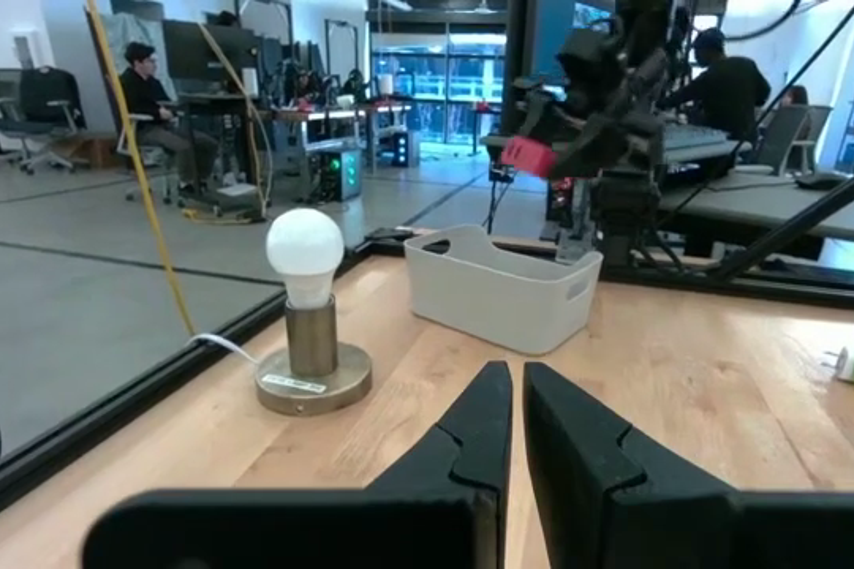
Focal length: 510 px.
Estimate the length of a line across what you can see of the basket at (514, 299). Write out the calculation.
Physical size: about 20.2 cm
Edge pixels: (409, 269), (588, 309)
Size in pixels = sqrt((588 - 409)^2 + (309 - 269)^2) = 183 px
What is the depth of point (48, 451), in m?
0.335
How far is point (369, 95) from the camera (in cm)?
483.8
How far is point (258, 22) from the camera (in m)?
4.390
